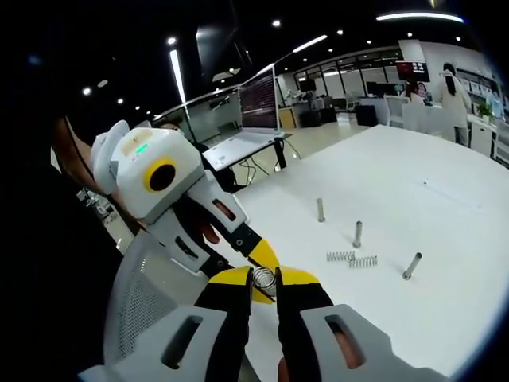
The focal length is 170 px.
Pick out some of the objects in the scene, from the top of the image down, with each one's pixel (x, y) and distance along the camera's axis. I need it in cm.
1. wall-mounted monitor: [308, 85], 455.9 cm
2. laptop: [260, 123], 61.8 cm
3. metal bolt: [356, 243], 26.4 cm

